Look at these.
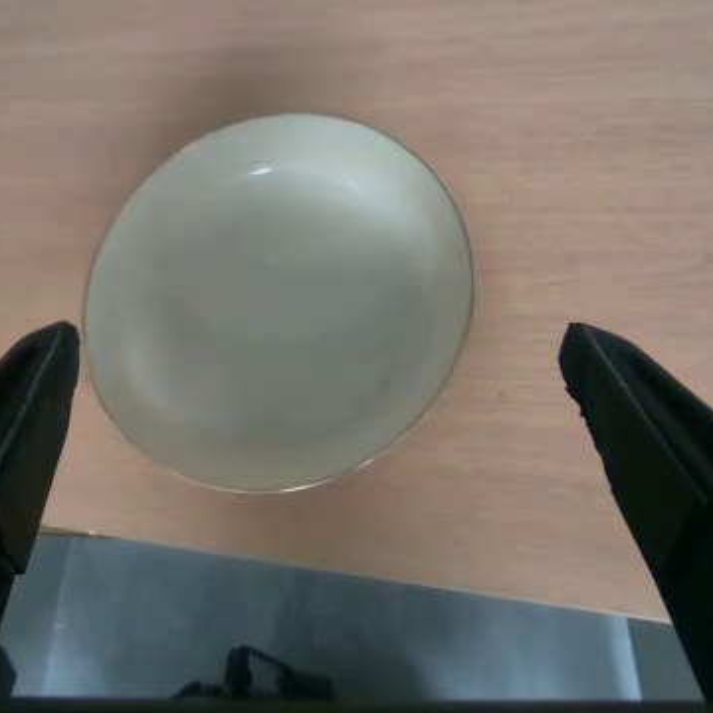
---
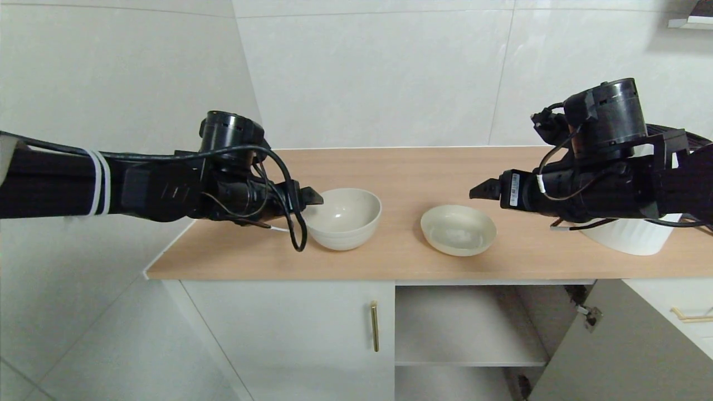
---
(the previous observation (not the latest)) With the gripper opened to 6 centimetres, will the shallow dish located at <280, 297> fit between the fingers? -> nope
